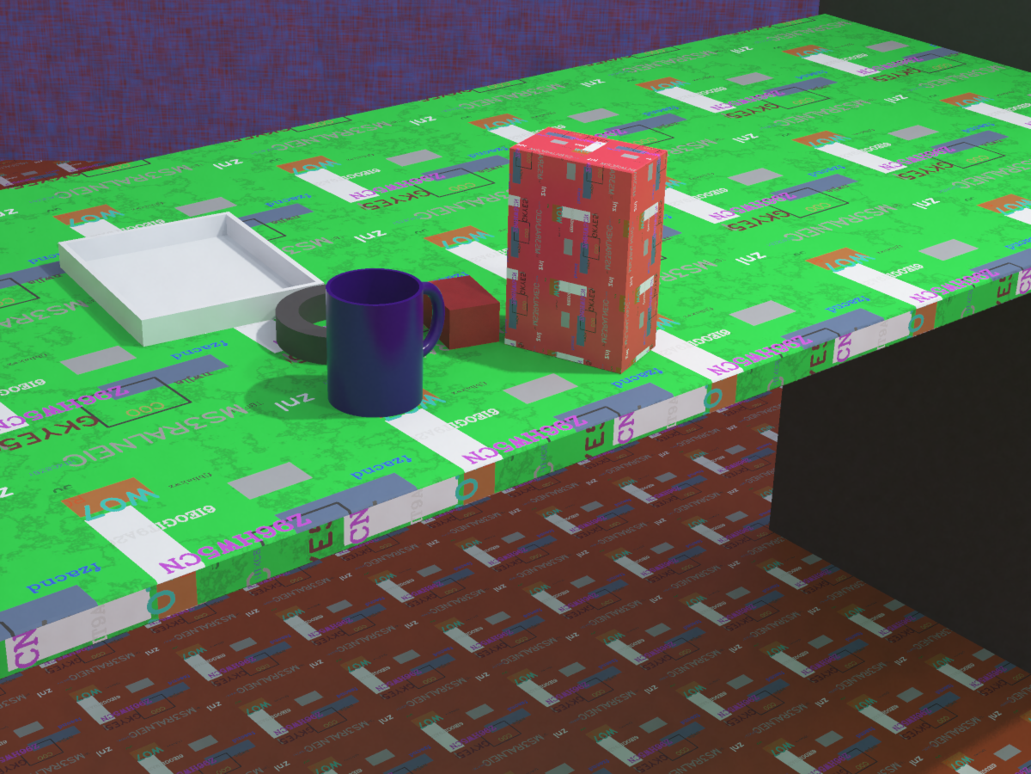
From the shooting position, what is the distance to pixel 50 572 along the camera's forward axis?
121.3 centimetres

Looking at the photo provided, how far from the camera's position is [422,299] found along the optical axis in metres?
1.41

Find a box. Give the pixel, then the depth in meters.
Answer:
(584,248), 1.474 meters

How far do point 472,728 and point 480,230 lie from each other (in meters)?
0.86

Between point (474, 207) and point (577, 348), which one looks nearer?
point (577, 348)

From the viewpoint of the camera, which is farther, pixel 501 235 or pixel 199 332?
pixel 501 235

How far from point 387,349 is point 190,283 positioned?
0.31 metres

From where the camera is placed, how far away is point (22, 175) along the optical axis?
424.0cm

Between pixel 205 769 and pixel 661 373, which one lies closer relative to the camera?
pixel 661 373

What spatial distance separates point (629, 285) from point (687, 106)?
723 millimetres

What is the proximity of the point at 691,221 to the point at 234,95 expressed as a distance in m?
2.64

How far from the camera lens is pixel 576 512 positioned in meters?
2.93

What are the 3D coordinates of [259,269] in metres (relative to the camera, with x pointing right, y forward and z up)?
(-0.226, 1.671, 0.103)

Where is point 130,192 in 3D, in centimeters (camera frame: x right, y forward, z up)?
(-37.6, 184.9, 19.0)

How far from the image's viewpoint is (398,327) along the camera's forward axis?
1.40 meters

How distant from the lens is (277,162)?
76.26 inches

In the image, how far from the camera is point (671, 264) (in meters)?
1.71

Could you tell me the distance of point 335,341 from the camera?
140.9cm

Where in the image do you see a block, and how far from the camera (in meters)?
(465, 313), 1.528 meters
